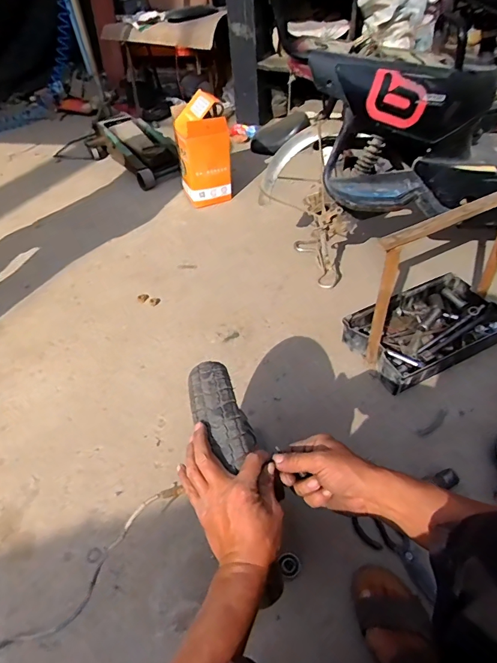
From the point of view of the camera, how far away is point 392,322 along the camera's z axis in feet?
3.247

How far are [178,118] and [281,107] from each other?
0.474 meters

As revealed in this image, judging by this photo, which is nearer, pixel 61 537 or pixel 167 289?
pixel 61 537

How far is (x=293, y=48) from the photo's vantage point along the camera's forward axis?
0.747m

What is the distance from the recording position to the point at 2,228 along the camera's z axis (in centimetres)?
148.0

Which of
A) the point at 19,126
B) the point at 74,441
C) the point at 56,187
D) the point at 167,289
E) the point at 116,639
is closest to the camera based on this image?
the point at 116,639

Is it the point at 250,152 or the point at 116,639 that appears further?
the point at 250,152

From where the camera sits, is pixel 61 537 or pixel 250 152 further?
pixel 250 152

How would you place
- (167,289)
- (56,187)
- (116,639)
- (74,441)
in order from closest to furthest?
(116,639)
(74,441)
(167,289)
(56,187)

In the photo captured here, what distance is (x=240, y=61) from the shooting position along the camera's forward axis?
4.757 ft

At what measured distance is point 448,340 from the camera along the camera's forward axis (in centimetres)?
91.4

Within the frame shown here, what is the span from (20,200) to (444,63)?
143.6 centimetres

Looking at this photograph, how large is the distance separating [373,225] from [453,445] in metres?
0.662

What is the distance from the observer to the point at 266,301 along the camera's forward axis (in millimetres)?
1110

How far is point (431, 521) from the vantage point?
1.397ft

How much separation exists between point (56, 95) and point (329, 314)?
6.011 ft

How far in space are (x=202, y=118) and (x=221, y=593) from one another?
124.5 cm

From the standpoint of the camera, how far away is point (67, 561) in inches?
28.74

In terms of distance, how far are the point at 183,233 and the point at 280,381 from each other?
0.655 metres

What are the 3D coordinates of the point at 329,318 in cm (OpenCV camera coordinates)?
(20.5, -3.3, 103.6)

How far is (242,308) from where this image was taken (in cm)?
110.8

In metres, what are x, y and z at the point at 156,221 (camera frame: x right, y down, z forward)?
(-0.310, -0.368, 1.370)

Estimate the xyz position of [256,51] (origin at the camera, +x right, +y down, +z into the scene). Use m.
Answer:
(0.028, -0.968, 1.410)
